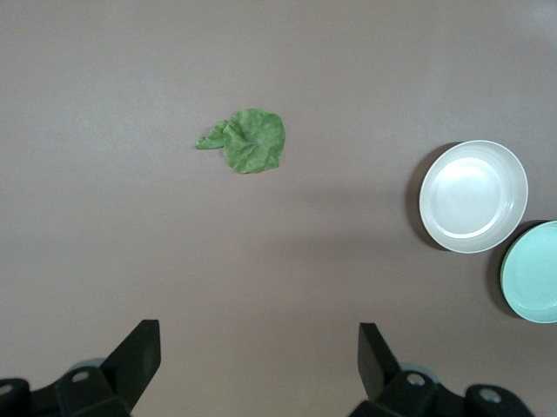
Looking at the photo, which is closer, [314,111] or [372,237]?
[314,111]

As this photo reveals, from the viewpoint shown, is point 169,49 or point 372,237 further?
point 372,237

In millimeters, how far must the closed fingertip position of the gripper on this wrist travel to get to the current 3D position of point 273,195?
420

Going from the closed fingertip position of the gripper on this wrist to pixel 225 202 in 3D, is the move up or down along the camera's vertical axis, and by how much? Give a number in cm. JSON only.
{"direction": "up", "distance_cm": 7.8}

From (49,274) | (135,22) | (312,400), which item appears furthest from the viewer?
(312,400)

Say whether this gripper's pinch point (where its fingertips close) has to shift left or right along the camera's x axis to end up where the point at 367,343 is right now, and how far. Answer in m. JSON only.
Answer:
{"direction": "right", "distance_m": 0.044}

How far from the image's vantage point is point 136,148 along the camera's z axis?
544 mm

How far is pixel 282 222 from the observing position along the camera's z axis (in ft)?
1.911

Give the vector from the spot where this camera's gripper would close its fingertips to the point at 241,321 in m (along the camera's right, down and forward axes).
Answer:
(-0.061, 0.133, 0.439)

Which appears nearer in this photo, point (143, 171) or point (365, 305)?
point (143, 171)

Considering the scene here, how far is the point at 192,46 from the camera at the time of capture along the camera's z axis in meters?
0.528

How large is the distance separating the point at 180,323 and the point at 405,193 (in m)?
0.458

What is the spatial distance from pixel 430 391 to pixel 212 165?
0.503 metres

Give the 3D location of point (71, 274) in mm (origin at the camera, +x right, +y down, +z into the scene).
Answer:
(-354, 106, 565)

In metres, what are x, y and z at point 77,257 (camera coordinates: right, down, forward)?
(-0.343, 0.076, 0.562)

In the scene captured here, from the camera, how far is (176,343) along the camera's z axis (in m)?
0.599

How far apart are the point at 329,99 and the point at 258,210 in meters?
0.220

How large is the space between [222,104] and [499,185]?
501 millimetres

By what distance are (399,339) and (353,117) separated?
0.418 meters

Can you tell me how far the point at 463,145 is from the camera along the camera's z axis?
1.856 ft

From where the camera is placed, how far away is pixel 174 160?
552mm

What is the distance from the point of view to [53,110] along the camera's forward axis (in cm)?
52.4

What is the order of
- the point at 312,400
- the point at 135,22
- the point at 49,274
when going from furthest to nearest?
the point at 312,400, the point at 49,274, the point at 135,22

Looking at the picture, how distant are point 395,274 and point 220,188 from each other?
1.149 feet

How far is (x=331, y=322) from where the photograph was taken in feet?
2.027

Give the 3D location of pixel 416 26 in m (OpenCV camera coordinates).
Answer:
(0.223, -0.307, 0.552)

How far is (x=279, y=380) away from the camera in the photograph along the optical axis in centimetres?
62.7
